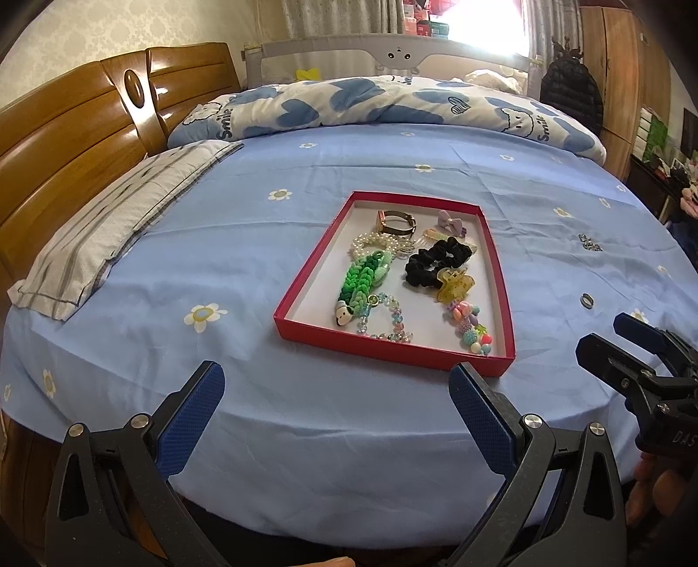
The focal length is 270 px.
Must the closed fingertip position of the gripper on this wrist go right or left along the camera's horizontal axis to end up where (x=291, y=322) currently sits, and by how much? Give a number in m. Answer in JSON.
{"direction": "left", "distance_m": 0.038}

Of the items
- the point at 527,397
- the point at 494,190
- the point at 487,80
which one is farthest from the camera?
the point at 487,80

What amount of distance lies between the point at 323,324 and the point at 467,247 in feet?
0.599

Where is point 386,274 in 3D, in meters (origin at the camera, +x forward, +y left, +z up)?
(0.291, -0.054, 0.014)

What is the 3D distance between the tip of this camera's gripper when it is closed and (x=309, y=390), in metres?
0.089

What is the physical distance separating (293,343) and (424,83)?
1148mm

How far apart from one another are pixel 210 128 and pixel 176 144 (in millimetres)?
143

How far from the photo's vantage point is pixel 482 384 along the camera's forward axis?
85 mm

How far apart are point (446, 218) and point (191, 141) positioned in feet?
2.958

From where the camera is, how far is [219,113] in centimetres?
78.0

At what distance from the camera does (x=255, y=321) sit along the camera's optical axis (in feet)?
0.856

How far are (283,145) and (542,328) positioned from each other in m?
0.773

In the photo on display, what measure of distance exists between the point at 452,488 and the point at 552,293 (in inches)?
10.32

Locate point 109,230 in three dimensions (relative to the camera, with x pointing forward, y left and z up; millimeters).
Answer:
(378, 446, 111)

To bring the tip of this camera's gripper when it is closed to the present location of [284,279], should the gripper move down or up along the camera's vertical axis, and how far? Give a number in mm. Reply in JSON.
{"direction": "up", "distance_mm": 43}

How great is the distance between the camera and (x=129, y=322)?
0.868 feet

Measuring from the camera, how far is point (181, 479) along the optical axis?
15.0 centimetres

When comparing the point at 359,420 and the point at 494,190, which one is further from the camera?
the point at 494,190

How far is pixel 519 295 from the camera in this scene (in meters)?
0.263

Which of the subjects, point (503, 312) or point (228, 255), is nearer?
point (503, 312)

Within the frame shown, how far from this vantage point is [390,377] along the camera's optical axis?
0.208 metres

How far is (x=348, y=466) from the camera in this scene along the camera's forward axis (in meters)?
0.158

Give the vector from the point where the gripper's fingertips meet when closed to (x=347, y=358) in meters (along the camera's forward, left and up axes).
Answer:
(0.093, -0.009, -0.026)

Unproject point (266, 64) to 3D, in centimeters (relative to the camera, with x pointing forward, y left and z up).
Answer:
(125.2, 45.6, 144.3)

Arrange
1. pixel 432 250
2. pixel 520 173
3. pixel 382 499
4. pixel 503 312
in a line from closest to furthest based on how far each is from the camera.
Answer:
pixel 382 499 < pixel 503 312 < pixel 432 250 < pixel 520 173

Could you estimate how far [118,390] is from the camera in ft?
0.649

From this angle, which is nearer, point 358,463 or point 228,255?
point 358,463
